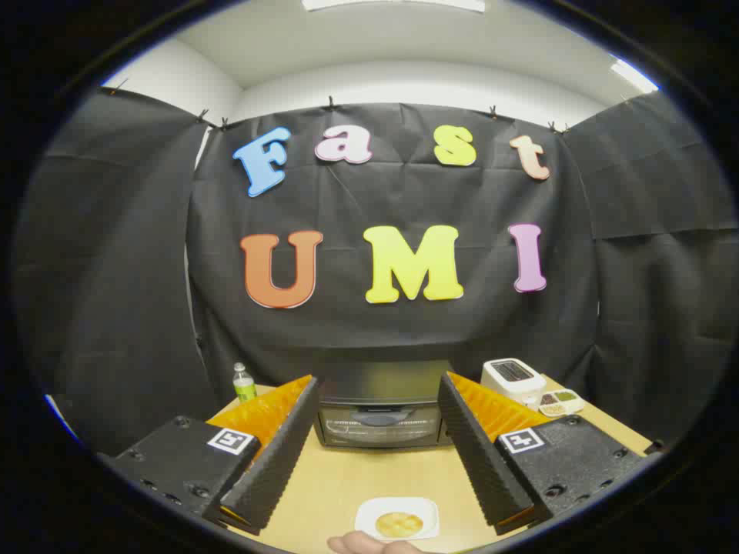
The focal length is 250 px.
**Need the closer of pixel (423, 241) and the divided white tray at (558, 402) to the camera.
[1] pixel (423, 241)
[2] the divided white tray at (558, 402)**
[2]

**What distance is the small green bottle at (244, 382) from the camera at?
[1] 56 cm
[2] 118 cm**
[1]

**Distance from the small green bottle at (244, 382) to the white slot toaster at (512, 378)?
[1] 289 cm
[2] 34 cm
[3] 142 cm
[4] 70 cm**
[4]

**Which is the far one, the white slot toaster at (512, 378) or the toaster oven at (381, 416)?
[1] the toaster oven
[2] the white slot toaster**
[2]

